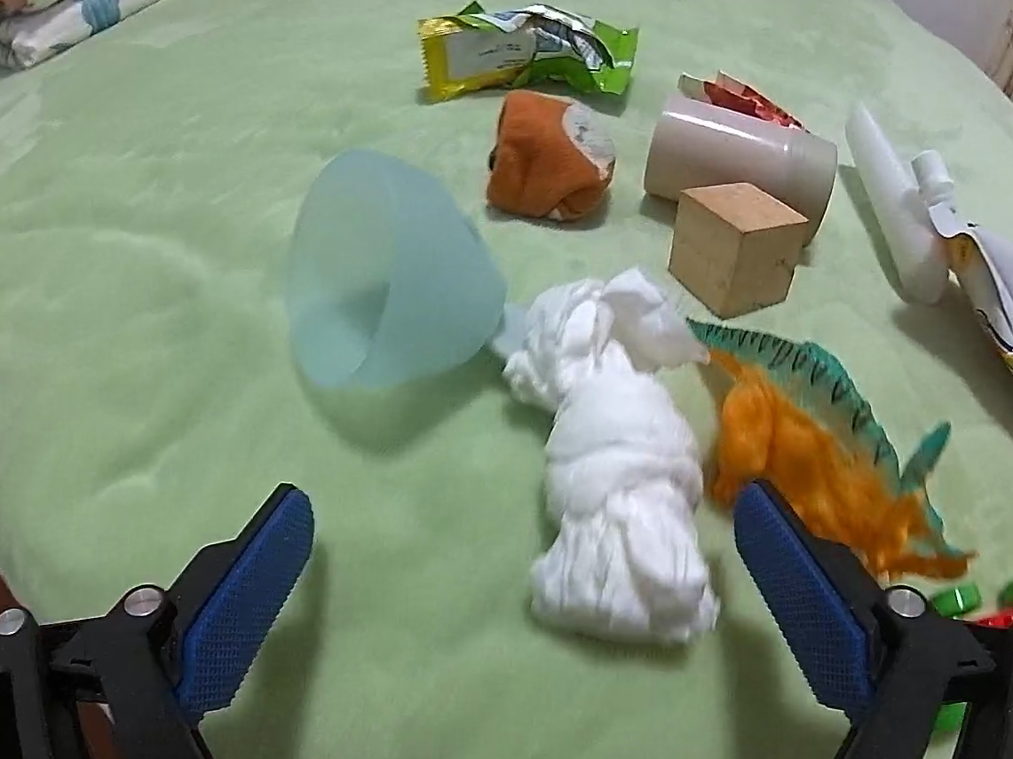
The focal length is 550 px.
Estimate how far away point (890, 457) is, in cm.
9.9
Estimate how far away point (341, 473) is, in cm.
13.6
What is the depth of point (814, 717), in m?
0.093
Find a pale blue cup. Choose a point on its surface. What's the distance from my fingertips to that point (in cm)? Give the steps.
Where the fingertips would meet: pixel (525, 485), depth ≈ 13.1 cm
Pale blue cup: pixel (422, 316), depth ≈ 13.1 cm
Forward = object depth − fingertip depth = 13.1 − 13.1 = 0.0 cm
Right of the fingertips ≈ -2.5 cm
Down from the fingertips ≈ -4.1 cm
Distance = √(forward² + right² + down²) = √(0.0² + (-2.5)² + (-4.1)²) = 4.8 cm
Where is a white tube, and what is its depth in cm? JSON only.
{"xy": [920, 256], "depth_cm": 18.0}
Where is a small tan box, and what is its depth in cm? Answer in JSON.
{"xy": [737, 240], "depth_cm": 16.6}
